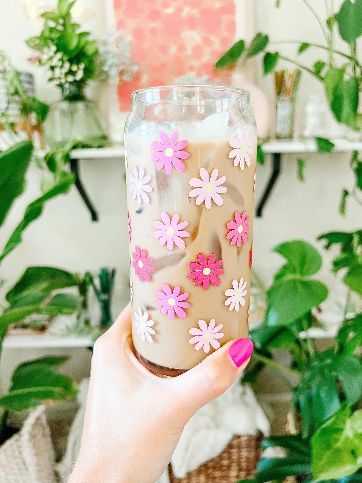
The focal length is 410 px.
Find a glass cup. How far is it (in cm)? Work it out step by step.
Position in the image: (190, 221)
Opposite edges: (183, 371), (195, 86)
Span in the image = sqrt((195 - 183)^2 + (371 - 86)^2) = 285 px
True span ≈ 14.9 cm
Depth = focal length * true span / span in the image = 410 * 14.9 / 285 = 21.4 cm
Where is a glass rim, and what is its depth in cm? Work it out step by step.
Position in the image: (191, 88)
Opposite edges: (131, 92), (247, 91)
Span in the image = sqrt((247 - 131)^2 + (92 - 91)^2) = 116 px
True span ≈ 6.1 cm
Depth = focal length * true span / span in the image = 410 * 6.1 / 116 = 21.6 cm
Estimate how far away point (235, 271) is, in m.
0.22
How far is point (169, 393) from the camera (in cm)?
22.5
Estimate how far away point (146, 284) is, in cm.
22.2
